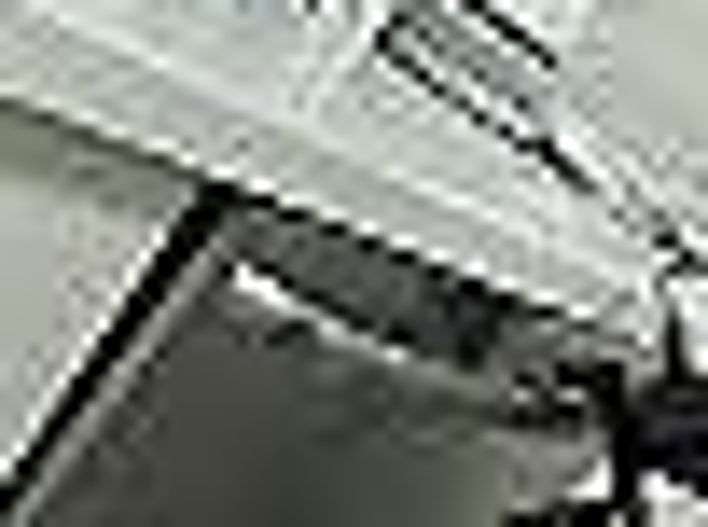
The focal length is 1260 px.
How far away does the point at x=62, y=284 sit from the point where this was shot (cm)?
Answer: 62.6 centimetres
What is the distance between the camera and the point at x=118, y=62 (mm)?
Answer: 532 millimetres
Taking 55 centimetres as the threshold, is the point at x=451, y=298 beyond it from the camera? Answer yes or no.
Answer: Yes
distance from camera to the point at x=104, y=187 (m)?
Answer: 0.602 metres
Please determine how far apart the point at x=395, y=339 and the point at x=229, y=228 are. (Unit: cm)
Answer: 20.4 centimetres
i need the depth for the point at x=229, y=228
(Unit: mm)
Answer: 655 millimetres
